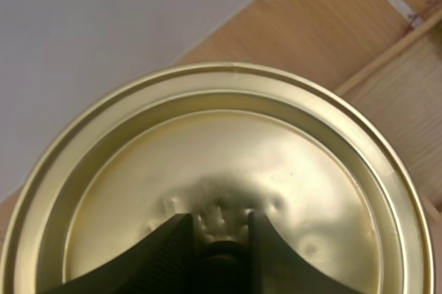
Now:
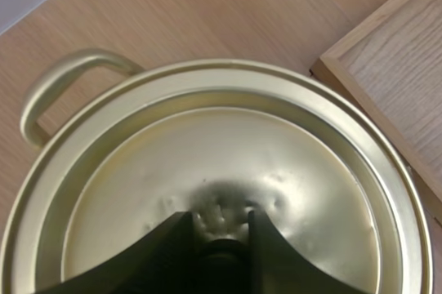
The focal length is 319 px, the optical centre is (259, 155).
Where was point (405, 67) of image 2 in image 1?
[388, 100]
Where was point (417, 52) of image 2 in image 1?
[396, 91]
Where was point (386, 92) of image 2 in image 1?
[374, 116]
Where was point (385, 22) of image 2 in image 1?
[375, 72]
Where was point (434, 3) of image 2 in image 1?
[409, 60]
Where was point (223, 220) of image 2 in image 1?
moved
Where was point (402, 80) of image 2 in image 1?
[385, 108]
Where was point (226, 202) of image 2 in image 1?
moved
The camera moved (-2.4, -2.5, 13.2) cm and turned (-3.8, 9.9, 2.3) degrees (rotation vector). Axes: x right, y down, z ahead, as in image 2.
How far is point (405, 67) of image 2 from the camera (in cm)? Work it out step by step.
Same point in image 1: (388, 100)
Lens distortion: small
With the camera's turn undone = (388, 100) rotated by (3.8, -9.9, -2.3) degrees = (326, 77)
Shift in x = 326 − 405 = -79 px
Pixels from centre = 326 − 259 = 67 px
Depth = (focal length × move right − pixels from centre × move ahead) ÷ shift = (319 × (-2.4) − 67 × 13.2) ÷ (-79) = (-765.6 − 884.4) ÷ (-79) = -1650 ÷ (-79) = 20.9 cm
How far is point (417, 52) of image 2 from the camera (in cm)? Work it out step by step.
Same point in image 1: (396, 91)
Lens distortion: small
With the camera's turn undone = (396, 91) rotated by (3.8, -9.9, -2.3) degrees = (333, 69)
Shift in x = 333 − 417 = -84 px
Pixels from centre = 333 − 259 = 74 px
Depth = (focal length × move right − pixels from centre × move ahead) ÷ shift = (319 × (-2.4) − 74 × 13.2) ÷ (-84) = (-765.6 − 976.8) ÷ (-84) = -1742.4 ÷ (-84) = 20.7 cm
